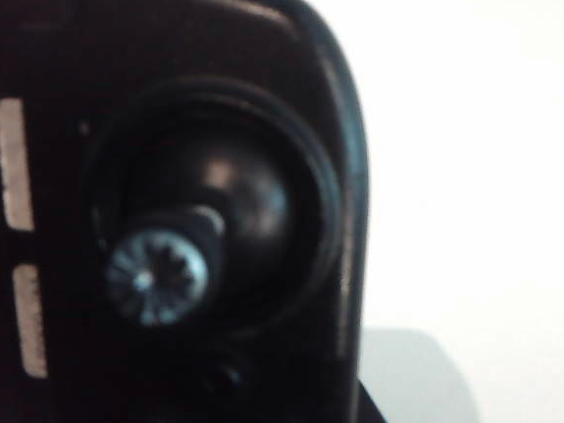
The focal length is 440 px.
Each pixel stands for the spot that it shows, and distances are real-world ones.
direct distance point (x=66, y=342)–point (x=549, y=73) - 97 millimeters
direct distance point (x=188, y=420)–point (x=116, y=6) - 55 millimeters
direct distance point (x=384, y=402)–point (x=521, y=138) - 67 millimeters
estimated depth of point (x=346, y=291) - 59 millimeters
distance from camera to point (x=384, y=402) - 107 millimeters
point (x=549, y=73) distance from lens - 85 millimeters
